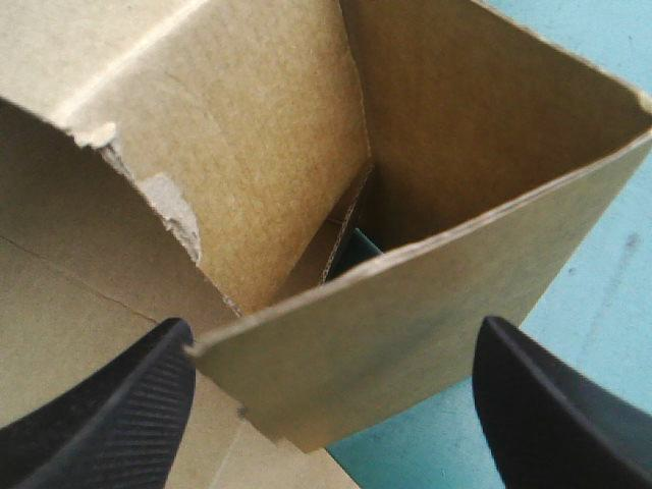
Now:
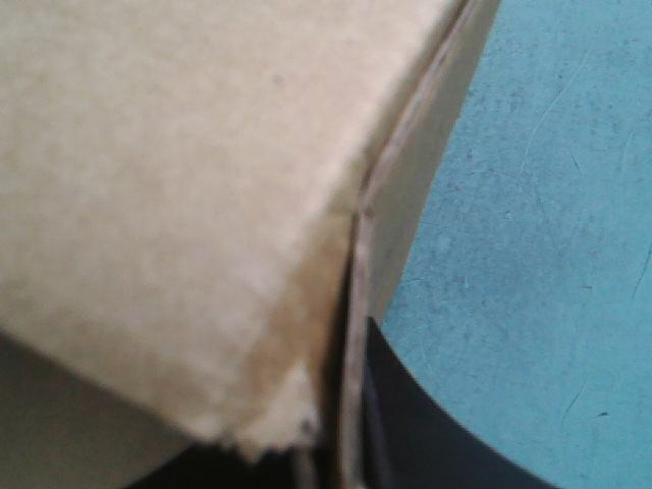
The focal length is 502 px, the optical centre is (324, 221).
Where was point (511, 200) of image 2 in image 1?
hidden
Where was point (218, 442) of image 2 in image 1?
on the gripper
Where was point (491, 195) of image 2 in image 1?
hidden
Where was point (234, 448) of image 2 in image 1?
on the gripper
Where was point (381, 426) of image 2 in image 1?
on the gripper
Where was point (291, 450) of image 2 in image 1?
on the gripper
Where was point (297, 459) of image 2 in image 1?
on the gripper
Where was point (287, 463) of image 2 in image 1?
on the gripper
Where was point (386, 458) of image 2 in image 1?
on the gripper
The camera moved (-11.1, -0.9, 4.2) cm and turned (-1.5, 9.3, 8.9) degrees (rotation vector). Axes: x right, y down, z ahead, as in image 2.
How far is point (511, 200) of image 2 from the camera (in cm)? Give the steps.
In image 1: hidden, so can't triangulate
Depth by eye ≈ 25.9 cm
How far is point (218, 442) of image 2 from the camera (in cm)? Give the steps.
In image 1: it moves with the camera, so can't triangulate
Depth by eye ≈ 7.2 cm
